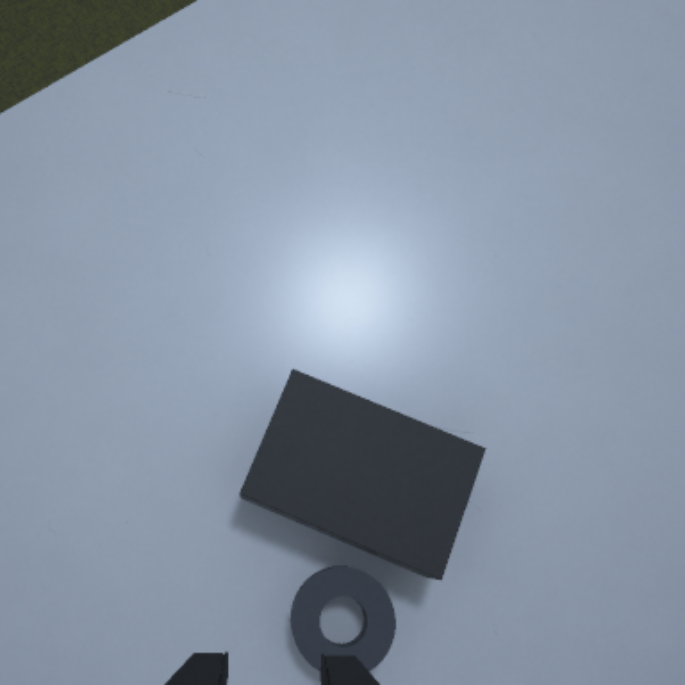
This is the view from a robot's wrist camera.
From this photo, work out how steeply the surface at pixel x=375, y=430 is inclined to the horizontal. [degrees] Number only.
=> 0
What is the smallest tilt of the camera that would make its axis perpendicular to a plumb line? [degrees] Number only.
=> 73
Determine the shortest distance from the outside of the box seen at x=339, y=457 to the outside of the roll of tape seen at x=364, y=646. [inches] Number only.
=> 0.5
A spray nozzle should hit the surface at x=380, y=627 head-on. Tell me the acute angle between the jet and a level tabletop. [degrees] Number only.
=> 90
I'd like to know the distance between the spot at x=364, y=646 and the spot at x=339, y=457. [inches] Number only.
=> 4.9
